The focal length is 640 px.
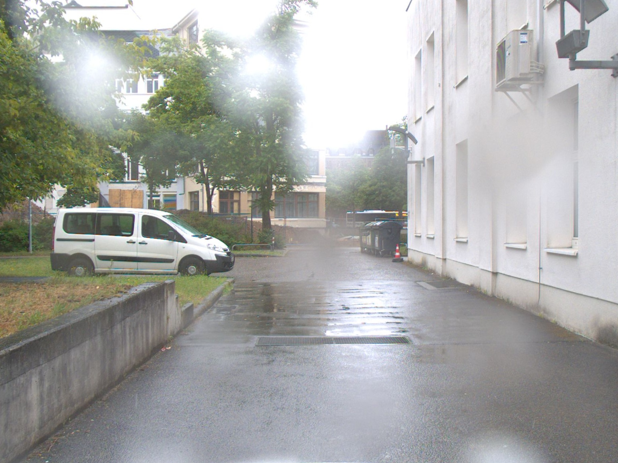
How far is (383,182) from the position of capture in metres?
75.1

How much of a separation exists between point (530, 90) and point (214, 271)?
9.51 metres

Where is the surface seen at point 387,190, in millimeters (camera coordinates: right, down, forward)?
(9131, -4547, 74430)

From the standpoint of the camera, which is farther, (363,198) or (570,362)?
(363,198)

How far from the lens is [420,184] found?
2179 cm

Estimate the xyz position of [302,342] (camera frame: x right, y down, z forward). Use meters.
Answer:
(-0.09, 1.43, 8.62)

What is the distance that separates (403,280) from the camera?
16.6 metres

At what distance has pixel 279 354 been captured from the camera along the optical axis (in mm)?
7843

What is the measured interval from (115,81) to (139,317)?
2.86m

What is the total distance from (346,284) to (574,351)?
832 cm

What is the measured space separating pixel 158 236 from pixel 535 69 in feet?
34.3

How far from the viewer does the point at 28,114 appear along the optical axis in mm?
8057

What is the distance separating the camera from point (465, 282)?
15.4 meters

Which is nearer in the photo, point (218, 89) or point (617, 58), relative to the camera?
point (617, 58)

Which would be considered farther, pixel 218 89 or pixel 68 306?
pixel 218 89

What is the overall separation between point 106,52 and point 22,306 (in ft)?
10.4

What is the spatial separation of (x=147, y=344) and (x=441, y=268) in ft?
37.8

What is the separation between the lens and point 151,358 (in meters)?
7.43

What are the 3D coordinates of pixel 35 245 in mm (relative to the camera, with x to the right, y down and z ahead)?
(-13137, 627, 30815)

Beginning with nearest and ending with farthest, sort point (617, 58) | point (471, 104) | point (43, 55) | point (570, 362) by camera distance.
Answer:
1. point (570, 362)
2. point (617, 58)
3. point (43, 55)
4. point (471, 104)

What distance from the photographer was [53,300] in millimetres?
6155

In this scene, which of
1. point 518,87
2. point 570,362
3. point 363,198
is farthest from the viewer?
point 363,198

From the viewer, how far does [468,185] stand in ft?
52.2
